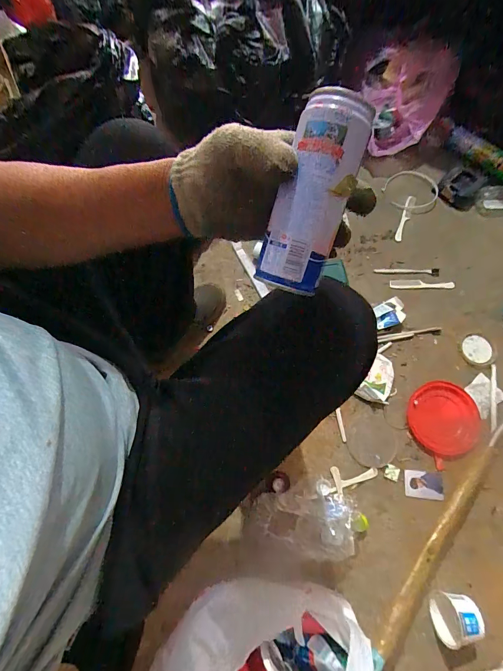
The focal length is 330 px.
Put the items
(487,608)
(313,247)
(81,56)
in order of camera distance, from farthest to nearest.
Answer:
(487,608)
(81,56)
(313,247)

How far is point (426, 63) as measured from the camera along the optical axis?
68.7 centimetres

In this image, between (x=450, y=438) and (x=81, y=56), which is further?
(x=450, y=438)

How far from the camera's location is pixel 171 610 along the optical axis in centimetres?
65.7

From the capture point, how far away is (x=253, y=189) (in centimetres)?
25.7

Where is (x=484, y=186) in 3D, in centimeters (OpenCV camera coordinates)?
(59.1, -37.9, 83.5)

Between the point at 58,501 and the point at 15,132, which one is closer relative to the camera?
the point at 58,501

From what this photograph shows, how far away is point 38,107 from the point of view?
494mm

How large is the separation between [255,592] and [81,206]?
60.0 cm

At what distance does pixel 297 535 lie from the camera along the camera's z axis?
659 millimetres

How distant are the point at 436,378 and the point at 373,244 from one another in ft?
1.204

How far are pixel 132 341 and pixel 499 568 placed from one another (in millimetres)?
804

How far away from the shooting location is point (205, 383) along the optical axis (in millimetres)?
392

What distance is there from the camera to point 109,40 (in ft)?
1.208

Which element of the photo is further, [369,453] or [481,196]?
[481,196]

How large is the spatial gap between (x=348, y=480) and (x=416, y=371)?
29.0 centimetres

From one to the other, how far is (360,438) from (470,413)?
0.242 meters

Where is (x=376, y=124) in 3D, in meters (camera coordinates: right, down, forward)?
(0.300, -0.505, 0.790)

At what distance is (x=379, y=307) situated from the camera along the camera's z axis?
81.9cm

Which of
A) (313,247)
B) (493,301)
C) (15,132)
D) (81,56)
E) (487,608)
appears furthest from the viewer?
(493,301)

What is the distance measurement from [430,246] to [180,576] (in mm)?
970

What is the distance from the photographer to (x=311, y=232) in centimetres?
23.9

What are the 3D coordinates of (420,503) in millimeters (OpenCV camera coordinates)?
(352, 348, 684)
